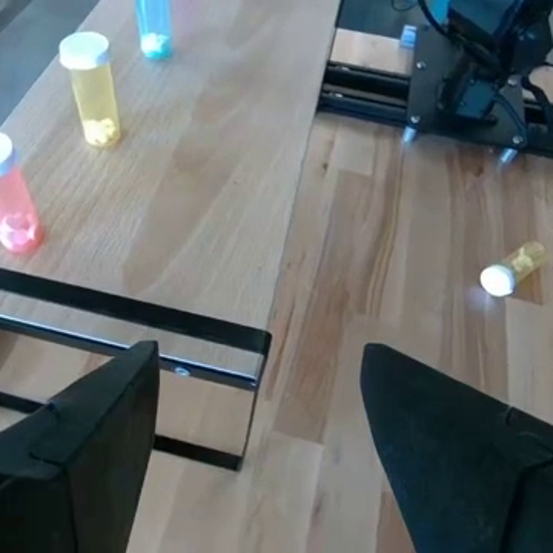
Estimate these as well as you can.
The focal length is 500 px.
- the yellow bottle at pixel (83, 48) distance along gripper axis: 20.2 centimeters.
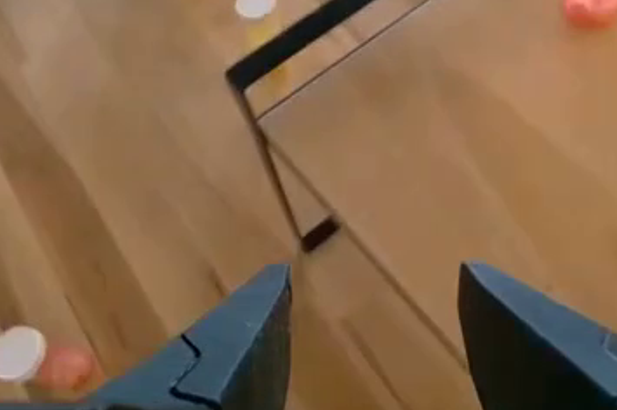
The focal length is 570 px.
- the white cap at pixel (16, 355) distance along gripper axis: 13.9 centimeters.
